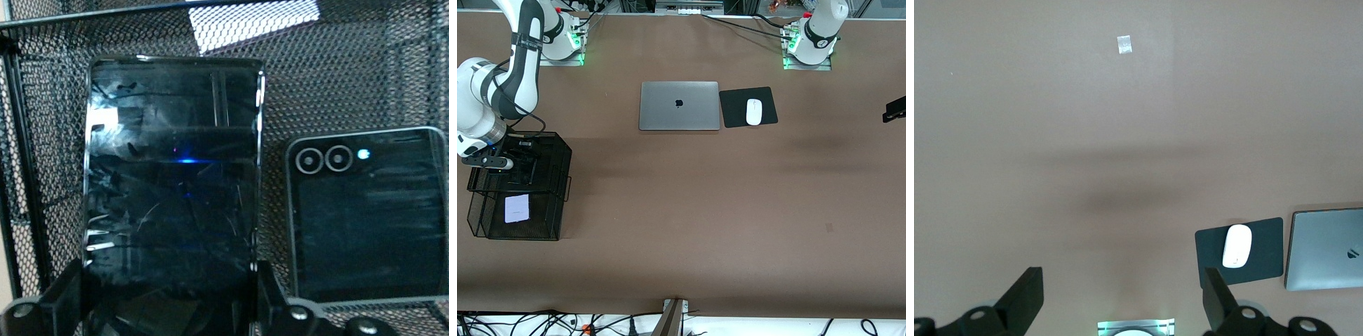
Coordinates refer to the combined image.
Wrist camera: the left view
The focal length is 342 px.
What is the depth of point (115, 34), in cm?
25.0
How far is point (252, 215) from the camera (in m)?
0.132
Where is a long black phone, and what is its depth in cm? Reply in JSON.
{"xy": [172, 175], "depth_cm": 13.2}
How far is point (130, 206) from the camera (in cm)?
13.3
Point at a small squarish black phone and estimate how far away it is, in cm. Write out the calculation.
Position in the image: (369, 216)
Edges: (364, 132), (371, 300)
Span in pixels = sqrt((371 - 364)**2 + (300 - 132)**2) = 168 px
Real span ~ 8.0 cm
Distance = focal length * real span / span in pixels = 342 * 8.0 / 168 = 16.3 cm
